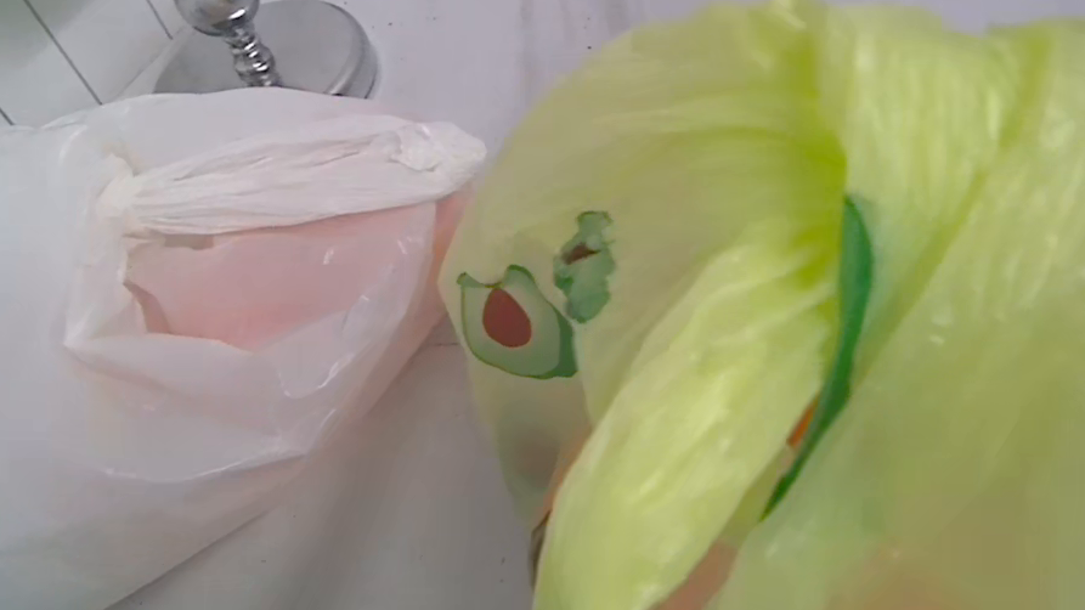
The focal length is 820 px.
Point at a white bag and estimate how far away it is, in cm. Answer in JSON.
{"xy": [129, 363], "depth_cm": 30.1}
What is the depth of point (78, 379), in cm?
28.8
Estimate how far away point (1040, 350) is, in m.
0.10
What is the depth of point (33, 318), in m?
0.29
